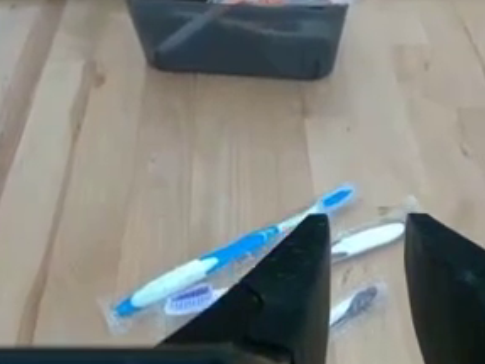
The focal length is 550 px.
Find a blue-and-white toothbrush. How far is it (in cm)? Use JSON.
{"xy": [191, 273], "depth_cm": 36.7}
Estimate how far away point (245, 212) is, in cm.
40.7
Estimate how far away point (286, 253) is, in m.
0.08
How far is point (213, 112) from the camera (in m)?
0.47
